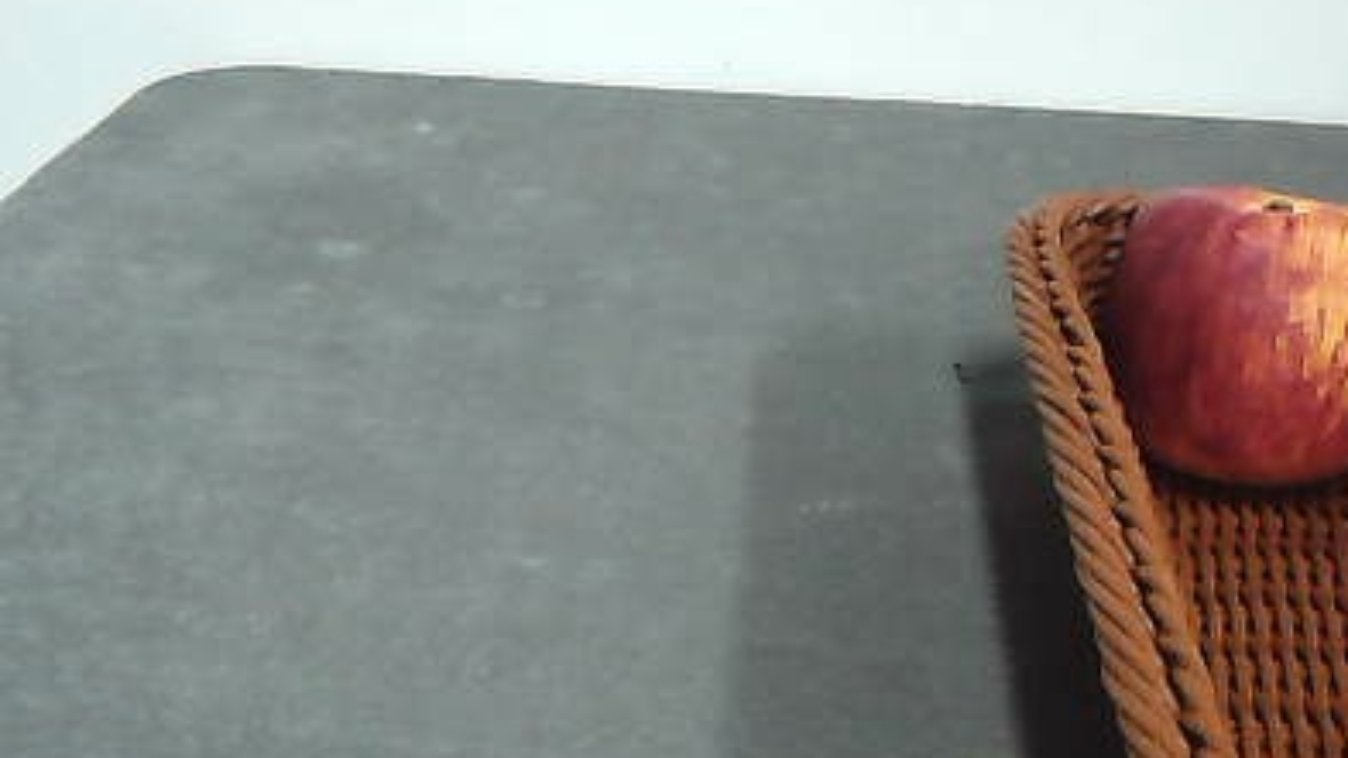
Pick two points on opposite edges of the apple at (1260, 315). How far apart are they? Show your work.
Actual size: about 6.7 cm
Endpoints: (1237, 480), (1278, 195)
Size in the image = sqrt((1278 - 1237)^2 + (480 - 195)^2) = 288 px
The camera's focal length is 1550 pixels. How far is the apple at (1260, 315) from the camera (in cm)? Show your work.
Distance = focal length * actual size / size in the image = 1550 * 6.7 / 288 = 36.1 cm
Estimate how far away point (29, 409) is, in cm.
43.7
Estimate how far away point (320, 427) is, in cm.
43.0
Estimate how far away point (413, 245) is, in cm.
54.9
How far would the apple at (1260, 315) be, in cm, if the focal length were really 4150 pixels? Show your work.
Distance = focal length * actual size / size in the image = 4150 * 6.7 / 288 = 96.5 cm
